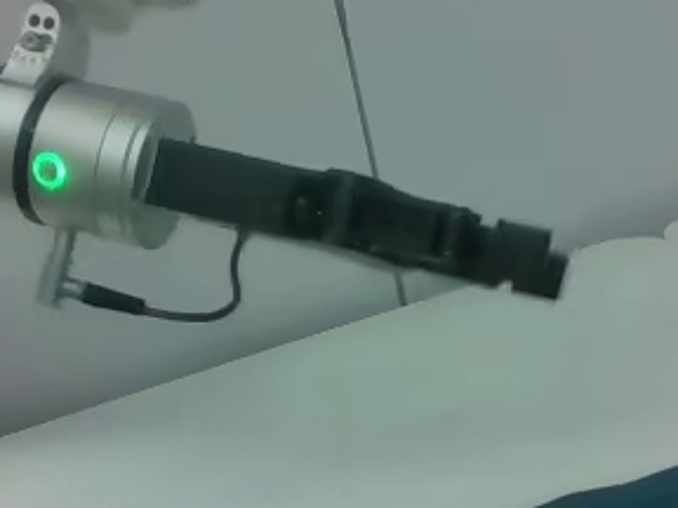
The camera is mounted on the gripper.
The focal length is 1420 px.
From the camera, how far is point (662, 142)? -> around 98 cm
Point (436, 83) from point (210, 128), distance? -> around 15 cm
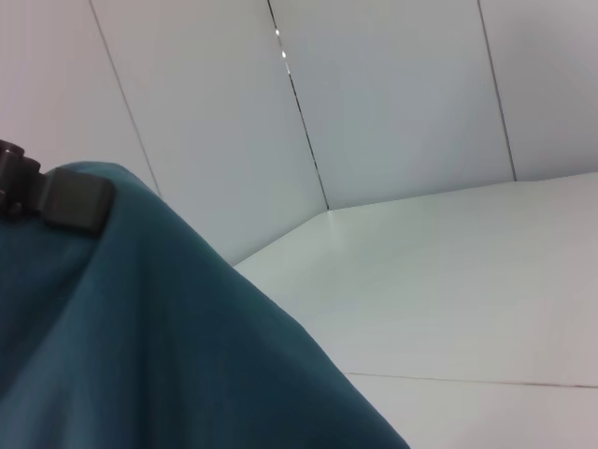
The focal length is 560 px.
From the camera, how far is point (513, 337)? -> around 46 cm
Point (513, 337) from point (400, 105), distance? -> around 64 cm
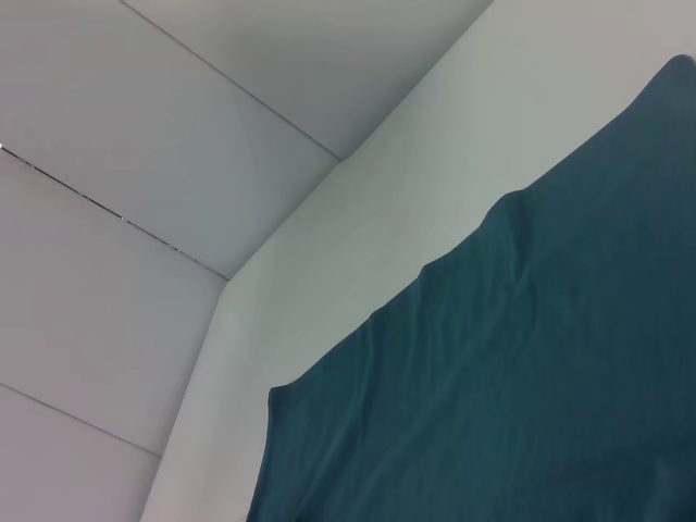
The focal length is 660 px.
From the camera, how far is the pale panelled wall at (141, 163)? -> around 115 cm
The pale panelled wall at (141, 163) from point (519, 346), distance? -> around 88 cm
